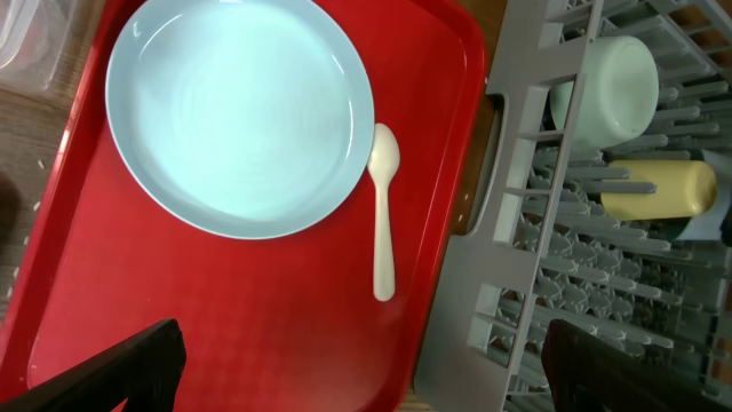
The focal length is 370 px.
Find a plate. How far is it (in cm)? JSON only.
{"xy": [240, 101], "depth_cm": 27.6}
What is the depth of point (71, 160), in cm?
22.5
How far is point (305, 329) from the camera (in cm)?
31.2
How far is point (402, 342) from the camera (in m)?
0.35
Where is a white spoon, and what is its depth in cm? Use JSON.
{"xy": [384, 150], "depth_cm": 32.5}
